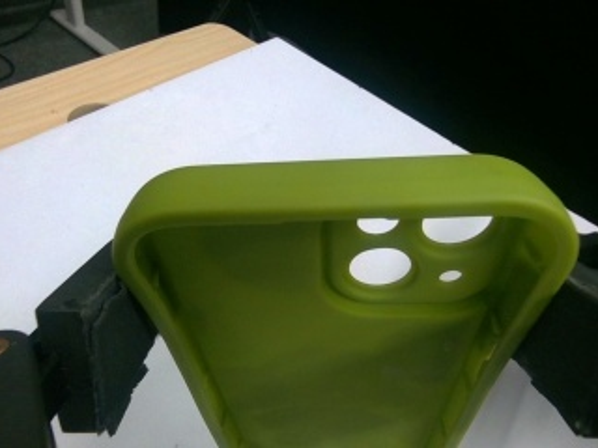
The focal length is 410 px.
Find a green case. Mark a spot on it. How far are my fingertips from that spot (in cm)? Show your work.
Where the fingertips would meet: pixel (322, 251), depth ≈ 11.4 cm
Green case: pixel (329, 359), depth ≈ 9.7 cm
Ahead = object depth − fingertip depth = 9.7 − 11.4 = -1.7 cm
Right of the fingertips ≈ 0.0 cm
Down from the fingertips ≈ 2.5 cm
Straight-line distance = √(ahead² + right² + down²) = √((-1.7)² + 0.0² + 2.5²) = 3.0 cm
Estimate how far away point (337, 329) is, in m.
0.09
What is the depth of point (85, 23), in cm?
163.1
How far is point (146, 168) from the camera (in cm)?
32.0
